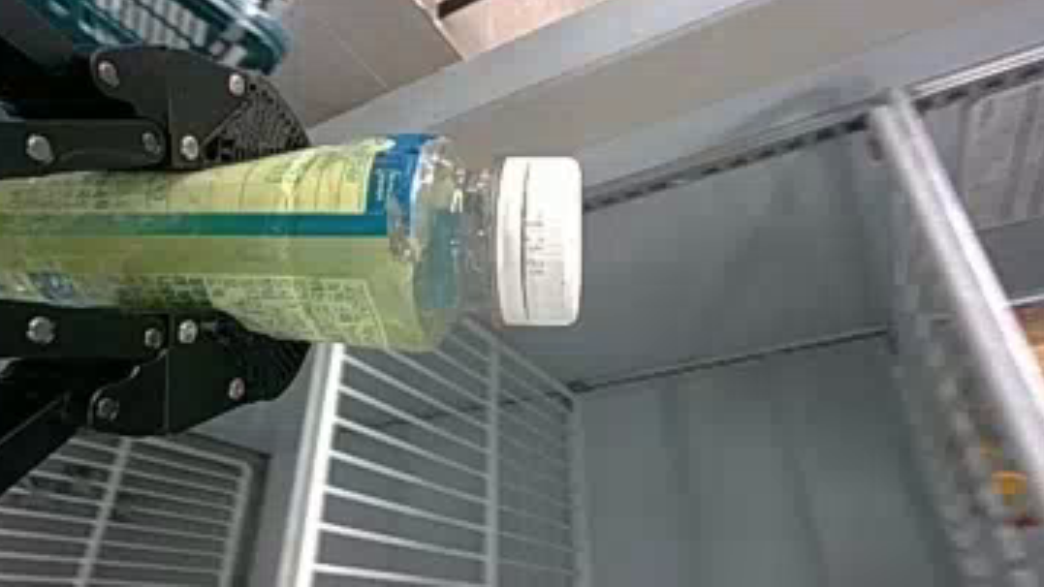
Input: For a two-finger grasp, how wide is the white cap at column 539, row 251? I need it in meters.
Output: 0.018
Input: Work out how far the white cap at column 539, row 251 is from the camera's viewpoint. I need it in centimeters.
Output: 13.9
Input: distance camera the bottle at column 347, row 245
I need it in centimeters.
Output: 13.3
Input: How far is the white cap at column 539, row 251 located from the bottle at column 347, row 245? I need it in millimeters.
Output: 41
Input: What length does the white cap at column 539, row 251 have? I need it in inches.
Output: 1.5
